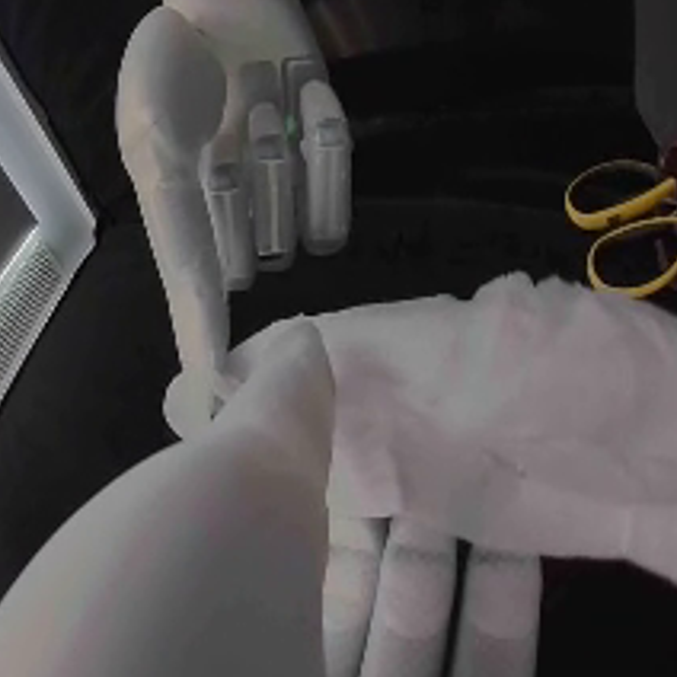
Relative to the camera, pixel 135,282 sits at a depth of 45.1in.
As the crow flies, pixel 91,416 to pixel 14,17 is 41.7in.
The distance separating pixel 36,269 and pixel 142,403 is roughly 27.2in.
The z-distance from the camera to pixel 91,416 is 34.8in.
